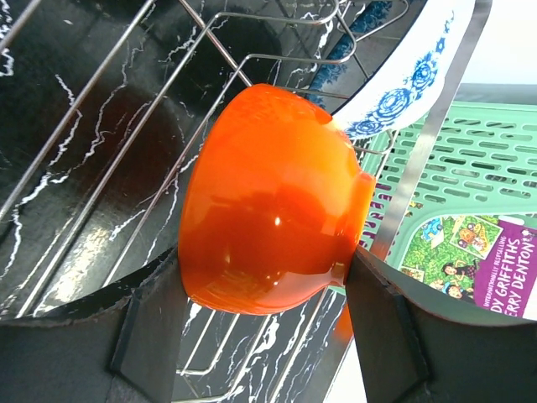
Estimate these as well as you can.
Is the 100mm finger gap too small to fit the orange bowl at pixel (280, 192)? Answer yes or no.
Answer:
no
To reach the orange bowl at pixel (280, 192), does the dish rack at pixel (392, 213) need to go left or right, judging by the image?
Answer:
left
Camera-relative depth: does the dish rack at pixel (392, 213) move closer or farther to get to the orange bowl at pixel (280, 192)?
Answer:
closer
